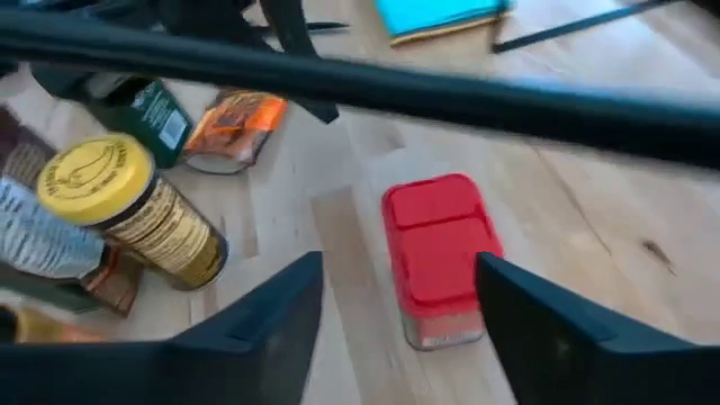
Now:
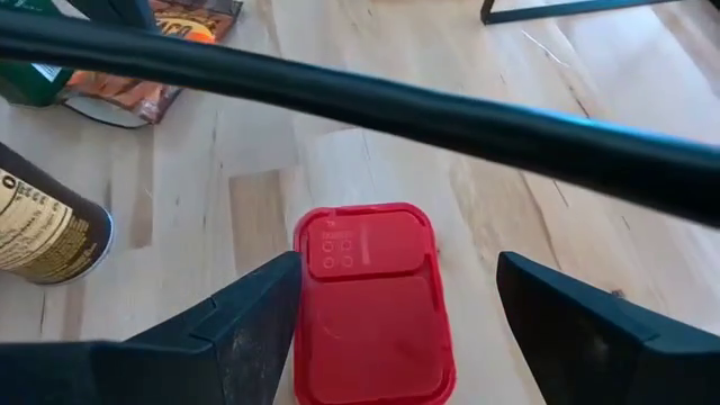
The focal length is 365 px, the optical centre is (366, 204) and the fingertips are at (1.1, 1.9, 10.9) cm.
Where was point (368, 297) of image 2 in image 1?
[438, 234]
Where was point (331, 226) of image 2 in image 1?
[406, 194]
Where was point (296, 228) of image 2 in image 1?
[379, 200]
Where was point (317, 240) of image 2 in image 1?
[398, 204]
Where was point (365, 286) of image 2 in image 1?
[434, 228]
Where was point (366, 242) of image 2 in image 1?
[431, 200]
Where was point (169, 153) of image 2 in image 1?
[262, 187]
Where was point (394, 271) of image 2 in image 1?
[454, 216]
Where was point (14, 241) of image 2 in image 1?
[180, 247]
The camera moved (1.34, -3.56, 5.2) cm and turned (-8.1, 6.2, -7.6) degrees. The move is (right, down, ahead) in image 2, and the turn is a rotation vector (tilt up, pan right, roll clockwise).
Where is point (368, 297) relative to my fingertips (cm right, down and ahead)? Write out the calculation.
Same point in image 1: (438, 234)
Lens distortion: small
Without the rotation = (438, 234) rotated by (8.1, -6.2, 7.6) degrees = (396, 189)
Shift in y = 189 - 297 = -108 px
Pixels from centre = 189 - 204 = -15 px
Depth = (focal length * move down - pixels from centre * move ahead) / shift = (365 * (-3.56) - (-15) * 5.2) / (-108) = (-1299.4 - (-78)) / (-108) = -1221.4 / (-108) = 11.3 cm
Right of the camera = (x - centre x) * depth / focal length = (368 - 366) * 11.3 / 365 = 0.1 cm
Down from the camera = (y - centre y) * depth / focal length = (297 - 204) * 11.3 / 365 = 2.9 cm
Offset = (right, down, depth) - fingertips = (0.1, 2.9, 11.3) - (1.1, 1.9, 10.9) = (-1.0, 1.0, 0.4) cm
Between the fingers? maybe
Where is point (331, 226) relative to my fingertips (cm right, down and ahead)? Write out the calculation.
Same point in image 1: (406, 194)
Lens distortion: small
Without the rotation = (406, 194) rotated by (8.1, -6.2, 7.6) degrees = (371, 145)
Shift in y = 145 - 226 = -81 px
Pixels from centre = 145 - 204 = -59 px
Depth = (focal length * move down - pixels from centre * move ahead) / shift = (365 * (-3.56) - (-59) * 5.2) / (-81) = (-1299.4 - (-306.8)) / (-81) = -992.6 / (-81) = 12.3 cm
Right of the camera = (x - centre x) * depth / focal length = (331 - 366) * 12.3 / 365 = -1.2 cm
Down from the camera = (y - centre y) * depth / focal length = (226 - 204) * 12.3 / 365 = 0.7 cm
Offset = (right, down, depth) - fingertips = (-1.2, 0.7, 12.3) - (1.1, 1.9, 10.9) = (-2.3, -1.2, 1.4) cm
Between the fingers? no
